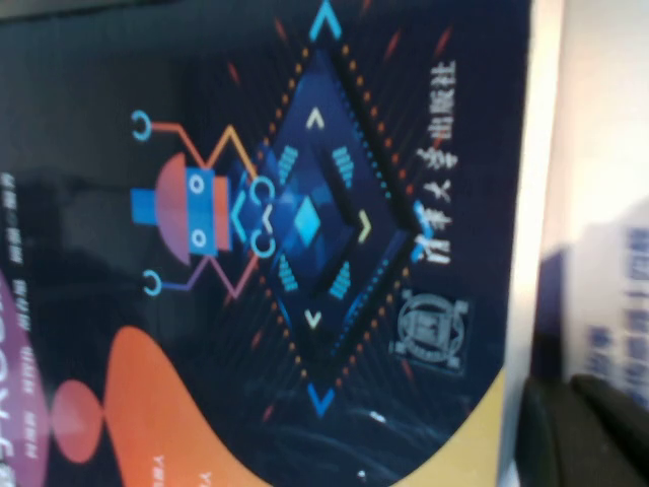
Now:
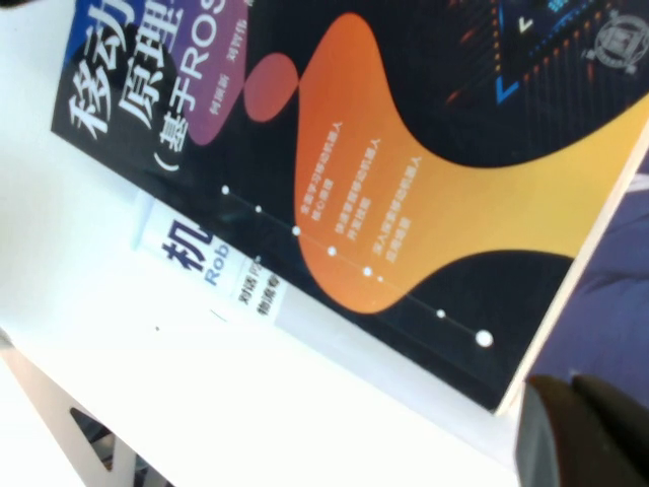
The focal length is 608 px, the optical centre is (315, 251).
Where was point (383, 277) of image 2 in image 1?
out of view
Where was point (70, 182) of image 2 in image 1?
out of view
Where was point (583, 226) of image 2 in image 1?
out of view
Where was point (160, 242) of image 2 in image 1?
out of view
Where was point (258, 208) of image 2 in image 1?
out of view
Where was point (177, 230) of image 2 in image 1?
out of view
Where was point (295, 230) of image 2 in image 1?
out of view
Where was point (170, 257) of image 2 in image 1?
out of view
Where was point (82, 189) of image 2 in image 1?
out of view
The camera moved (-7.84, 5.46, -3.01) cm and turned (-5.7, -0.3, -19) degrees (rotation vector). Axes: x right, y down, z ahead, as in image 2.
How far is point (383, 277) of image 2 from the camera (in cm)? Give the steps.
Same point in image 1: out of view, so can't triangulate
Depth by eye ≈ 22.0 cm
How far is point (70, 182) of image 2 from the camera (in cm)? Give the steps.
Same point in image 1: out of view, so can't triangulate
Depth by eye ≈ 37.9 cm
